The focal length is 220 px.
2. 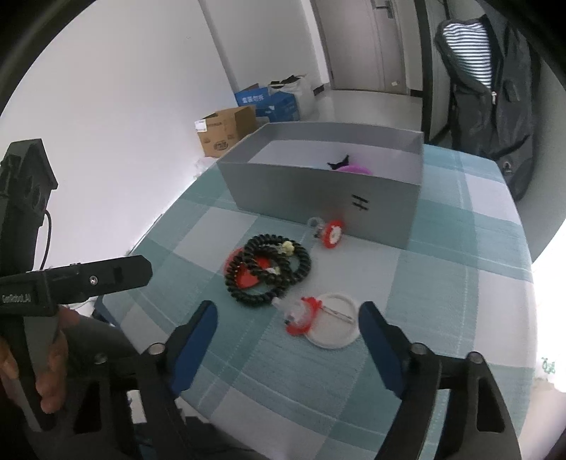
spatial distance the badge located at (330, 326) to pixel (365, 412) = 6.3 cm
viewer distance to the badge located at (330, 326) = 13.5 cm
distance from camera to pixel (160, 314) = 17.0 cm
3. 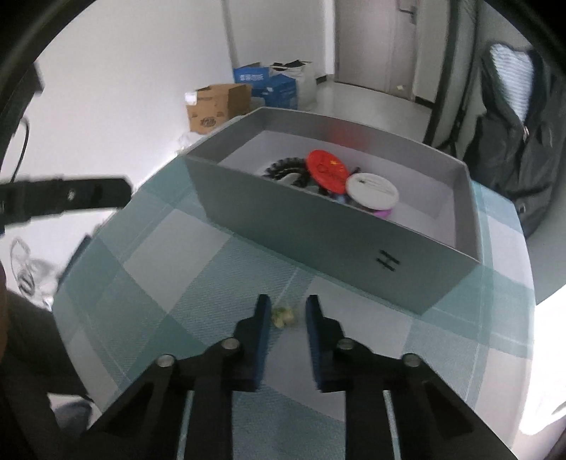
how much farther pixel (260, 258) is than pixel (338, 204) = 6.0 cm
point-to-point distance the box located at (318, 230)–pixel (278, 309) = 5.3 cm
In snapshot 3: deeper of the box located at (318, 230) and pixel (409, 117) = pixel (409, 117)
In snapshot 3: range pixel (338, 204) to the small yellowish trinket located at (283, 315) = 6.9 cm
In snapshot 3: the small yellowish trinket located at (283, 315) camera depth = 12.0 cm
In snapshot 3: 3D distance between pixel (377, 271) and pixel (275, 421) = 9.8 cm
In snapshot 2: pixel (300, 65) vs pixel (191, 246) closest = pixel (191, 246)
